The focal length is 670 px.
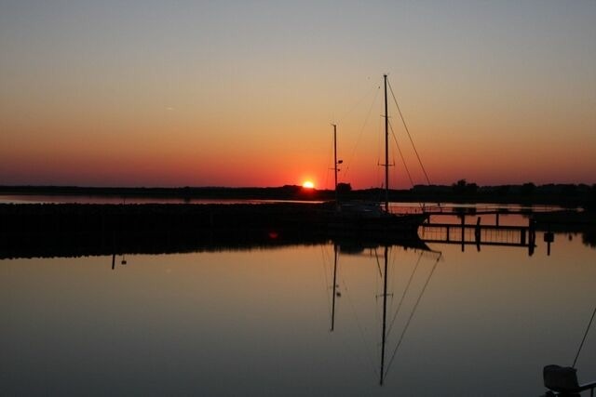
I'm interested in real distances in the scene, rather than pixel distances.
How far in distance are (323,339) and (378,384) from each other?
362 centimetres

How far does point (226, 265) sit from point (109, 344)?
17.1 metres

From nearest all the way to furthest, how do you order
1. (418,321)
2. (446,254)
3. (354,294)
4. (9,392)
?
(9,392), (418,321), (354,294), (446,254)

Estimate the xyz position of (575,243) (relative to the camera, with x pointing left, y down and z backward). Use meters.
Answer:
(-20.11, 3.24, -48.59)

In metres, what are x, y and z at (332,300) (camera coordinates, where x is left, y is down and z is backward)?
(-1.22, 3.57, -23.33)

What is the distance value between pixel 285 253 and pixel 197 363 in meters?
26.1

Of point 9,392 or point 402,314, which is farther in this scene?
point 402,314

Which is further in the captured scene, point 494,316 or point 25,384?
point 494,316

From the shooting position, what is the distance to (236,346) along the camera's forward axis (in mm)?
16234

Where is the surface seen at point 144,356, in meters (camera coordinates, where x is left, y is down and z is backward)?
(3.42, 3.53, -14.93)

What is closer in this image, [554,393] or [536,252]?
[554,393]

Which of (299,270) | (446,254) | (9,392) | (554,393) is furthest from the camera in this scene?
(446,254)

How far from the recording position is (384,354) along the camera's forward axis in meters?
15.9

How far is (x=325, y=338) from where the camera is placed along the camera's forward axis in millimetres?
17266

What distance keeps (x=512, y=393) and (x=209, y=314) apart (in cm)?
1000

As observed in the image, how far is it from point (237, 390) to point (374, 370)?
10.8 feet

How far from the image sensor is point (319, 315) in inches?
808

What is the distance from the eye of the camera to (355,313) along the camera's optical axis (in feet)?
69.3

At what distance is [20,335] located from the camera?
17266 mm

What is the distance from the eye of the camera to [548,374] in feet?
28.8

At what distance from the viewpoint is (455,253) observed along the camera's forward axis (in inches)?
1612

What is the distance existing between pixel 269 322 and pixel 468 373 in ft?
22.1

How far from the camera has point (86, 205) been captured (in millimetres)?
57812
